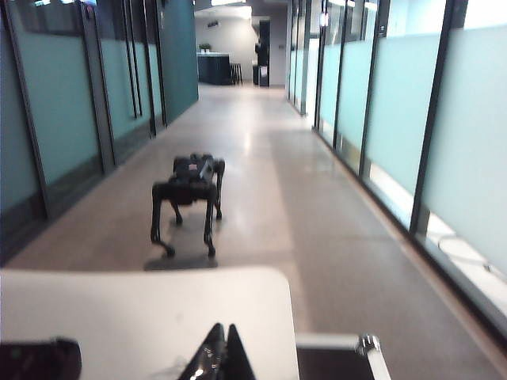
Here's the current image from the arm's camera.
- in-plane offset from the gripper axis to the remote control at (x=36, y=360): 24.3 cm to the left / 29.3 cm down
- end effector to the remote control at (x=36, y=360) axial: 17.6 cm
